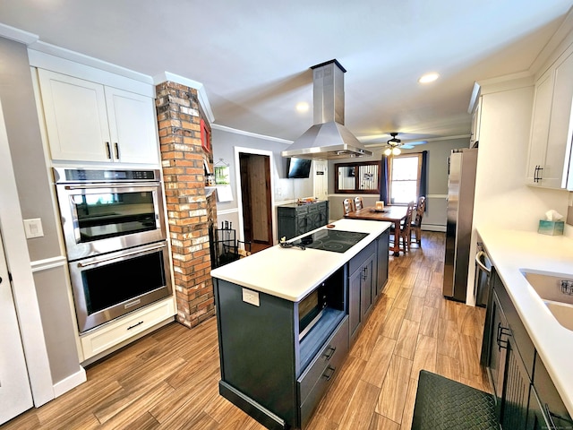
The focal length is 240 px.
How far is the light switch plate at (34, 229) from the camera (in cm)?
164.2
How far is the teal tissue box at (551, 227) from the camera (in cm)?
223.4
